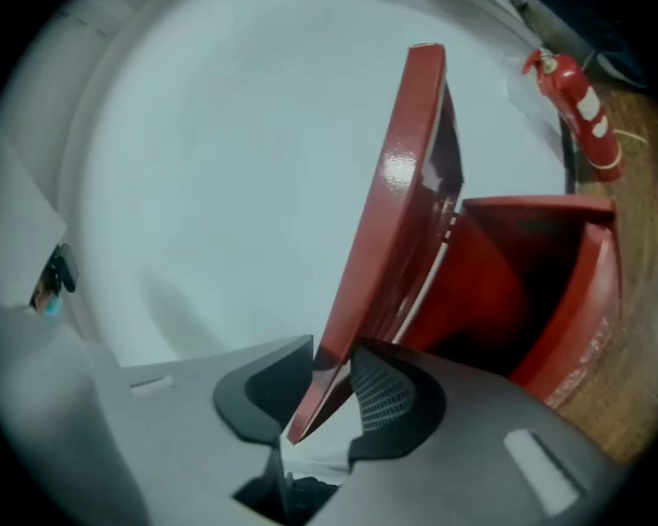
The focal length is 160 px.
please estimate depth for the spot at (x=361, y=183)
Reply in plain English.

The estimated depth of the spot at (x=361, y=183) from the camera is 8.5 in.

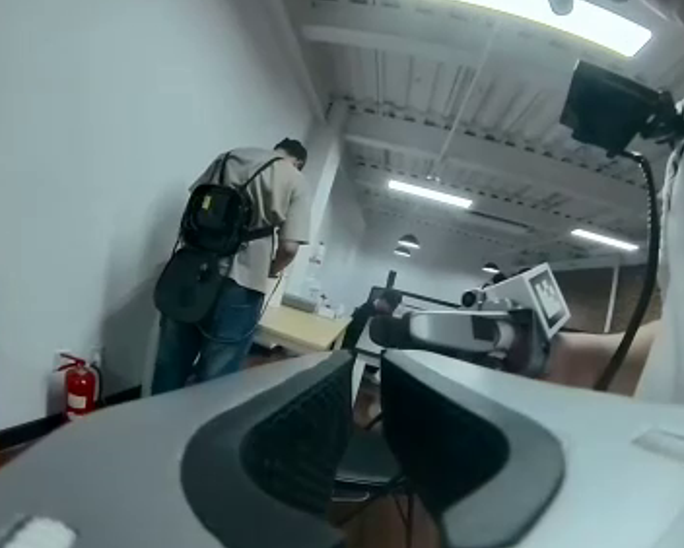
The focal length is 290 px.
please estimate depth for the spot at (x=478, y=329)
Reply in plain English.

The estimated depth of the spot at (x=478, y=329) from the camera is 8.2 in.

